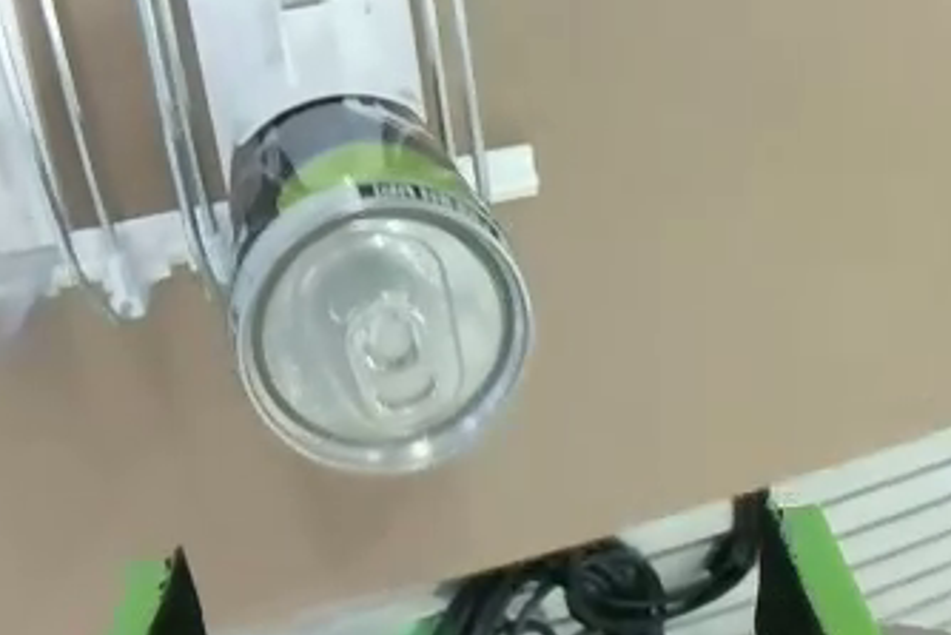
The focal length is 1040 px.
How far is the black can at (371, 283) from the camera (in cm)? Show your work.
Physical size ≈ 5.3 cm
Endpoints: (229, 283), (522, 283)
Apparent size = 522 − 229 = 293 px
Distance = focal length × physical size / apparent size = 1040 × 5.3 / 293 = 18.8 cm
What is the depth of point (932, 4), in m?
0.344
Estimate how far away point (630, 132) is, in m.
0.341
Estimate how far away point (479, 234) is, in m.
0.181
